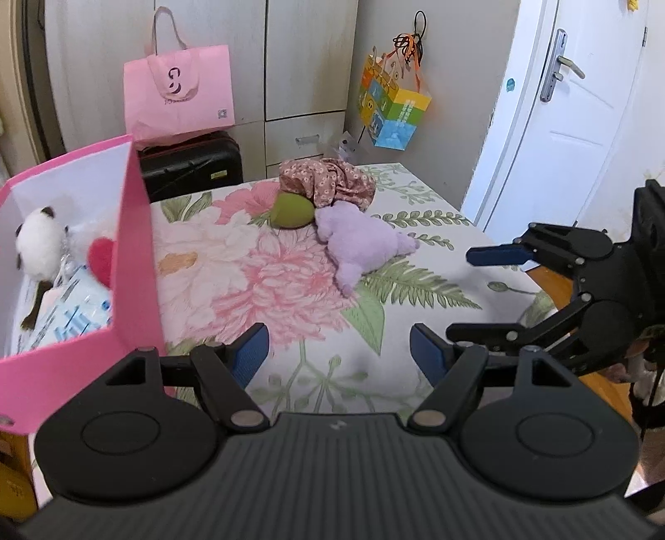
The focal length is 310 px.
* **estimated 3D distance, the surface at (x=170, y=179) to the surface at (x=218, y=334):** 24.9 in.
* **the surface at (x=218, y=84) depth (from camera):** 27.8 in.
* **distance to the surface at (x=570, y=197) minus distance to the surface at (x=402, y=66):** 9.4 in.
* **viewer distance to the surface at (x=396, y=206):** 16.5 in.
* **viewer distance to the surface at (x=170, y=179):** 28.0 in.
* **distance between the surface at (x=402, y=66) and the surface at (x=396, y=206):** 22.5 in.
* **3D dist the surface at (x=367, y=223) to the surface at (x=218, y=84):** 26.8 in.
